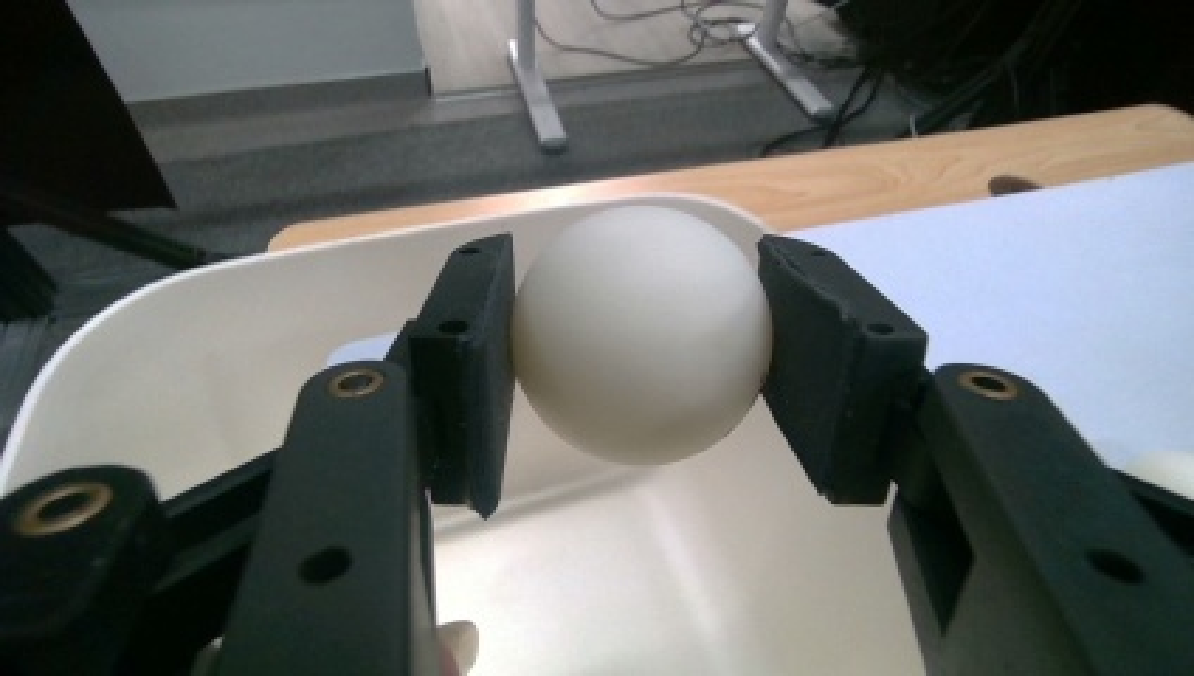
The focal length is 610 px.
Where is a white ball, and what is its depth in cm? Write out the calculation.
Position in the image: (640, 336)
Opposite edges: (513, 335), (770, 335)
Size in the image = 770 − 513 = 257 px
Physical size ≈ 4.4 cm
Distance = focal length × physical size ÷ size in the image = 610 × 4.4 ÷ 257 = 10.4 cm
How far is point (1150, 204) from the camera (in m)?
0.44
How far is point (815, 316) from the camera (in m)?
0.09
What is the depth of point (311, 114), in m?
1.59
